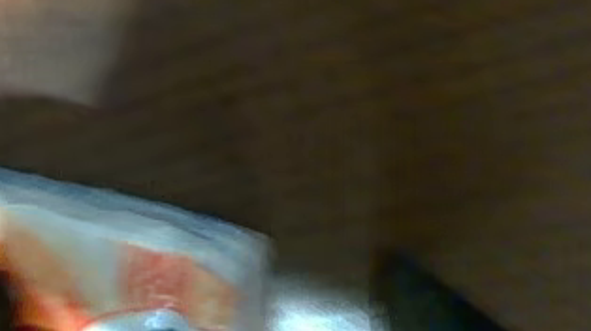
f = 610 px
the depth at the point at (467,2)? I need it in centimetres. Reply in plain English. It's 9.1 cm away.
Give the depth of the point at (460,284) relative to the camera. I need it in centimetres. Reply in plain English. Estimated at 10.3 cm.
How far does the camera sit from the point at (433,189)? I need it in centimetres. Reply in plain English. Approximately 9.9 cm.
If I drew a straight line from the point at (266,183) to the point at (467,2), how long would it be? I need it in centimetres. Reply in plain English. That's roughly 4.1 cm.
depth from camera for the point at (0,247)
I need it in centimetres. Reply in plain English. Roughly 8.4 cm from the viewpoint.
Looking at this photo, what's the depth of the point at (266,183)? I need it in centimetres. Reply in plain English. 10.1 cm.
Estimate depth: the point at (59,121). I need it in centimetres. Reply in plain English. About 10.1 cm.
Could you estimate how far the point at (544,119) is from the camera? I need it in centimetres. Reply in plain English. Its depth is about 9.4 cm.
